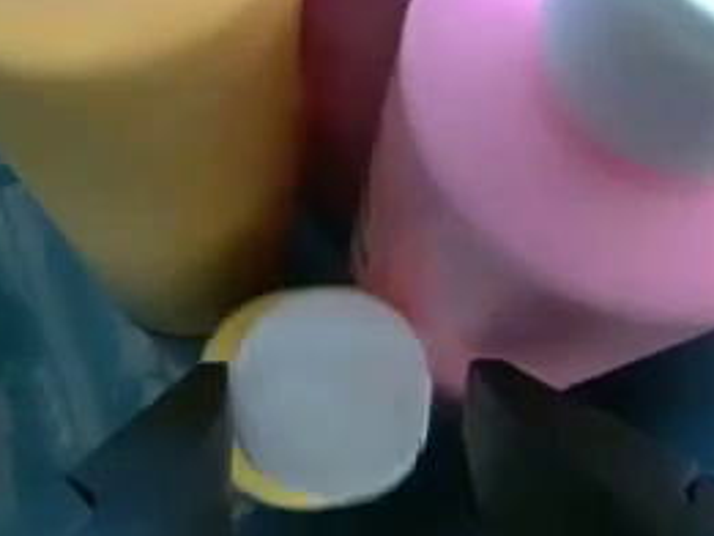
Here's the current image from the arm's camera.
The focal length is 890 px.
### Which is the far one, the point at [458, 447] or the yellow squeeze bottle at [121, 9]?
point at [458, 447]

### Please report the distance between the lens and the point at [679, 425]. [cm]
15.7

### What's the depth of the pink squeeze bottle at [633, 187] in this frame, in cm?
7.9

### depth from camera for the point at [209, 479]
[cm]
8.3

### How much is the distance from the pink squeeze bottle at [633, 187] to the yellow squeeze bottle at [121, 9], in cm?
5.0

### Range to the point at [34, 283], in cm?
21.2

